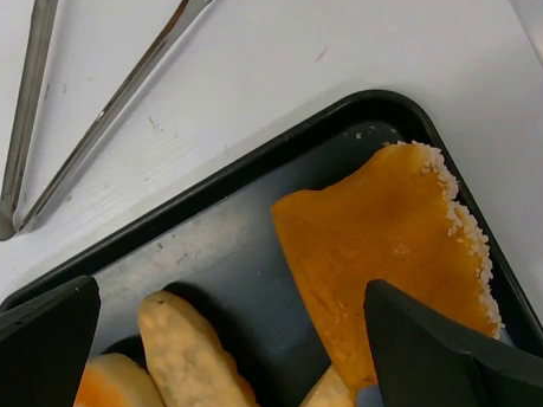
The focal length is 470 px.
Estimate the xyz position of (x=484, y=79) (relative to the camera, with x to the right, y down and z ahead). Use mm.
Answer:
(132, -76, 298)

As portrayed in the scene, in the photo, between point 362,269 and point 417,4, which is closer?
point 362,269

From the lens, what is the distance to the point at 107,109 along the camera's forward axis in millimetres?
329

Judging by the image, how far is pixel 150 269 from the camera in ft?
1.087

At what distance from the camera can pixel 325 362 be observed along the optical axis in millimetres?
317

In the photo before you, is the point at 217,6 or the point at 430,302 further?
the point at 217,6

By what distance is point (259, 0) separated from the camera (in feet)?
1.023

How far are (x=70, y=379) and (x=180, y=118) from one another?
0.746 ft

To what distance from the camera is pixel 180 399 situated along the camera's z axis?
0.971ft

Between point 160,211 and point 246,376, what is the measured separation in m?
0.133

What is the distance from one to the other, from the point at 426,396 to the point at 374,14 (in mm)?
263

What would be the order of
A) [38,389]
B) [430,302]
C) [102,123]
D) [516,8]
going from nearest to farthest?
1. [38,389]
2. [430,302]
3. [516,8]
4. [102,123]

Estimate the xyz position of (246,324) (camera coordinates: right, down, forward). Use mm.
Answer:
(-18, 86, 324)

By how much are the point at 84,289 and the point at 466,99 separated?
0.259 meters

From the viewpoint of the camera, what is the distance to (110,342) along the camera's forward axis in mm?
339

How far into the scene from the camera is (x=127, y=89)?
0.326 metres

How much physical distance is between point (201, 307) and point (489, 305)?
19.5cm

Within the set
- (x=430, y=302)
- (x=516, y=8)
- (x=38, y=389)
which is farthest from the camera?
(x=516, y=8)

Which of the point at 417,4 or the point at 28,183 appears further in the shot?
the point at 28,183

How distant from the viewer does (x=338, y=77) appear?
12.14 inches

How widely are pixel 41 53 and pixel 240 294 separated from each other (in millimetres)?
225

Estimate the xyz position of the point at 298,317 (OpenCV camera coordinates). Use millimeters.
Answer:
(19, 79, 318)

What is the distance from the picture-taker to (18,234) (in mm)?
344
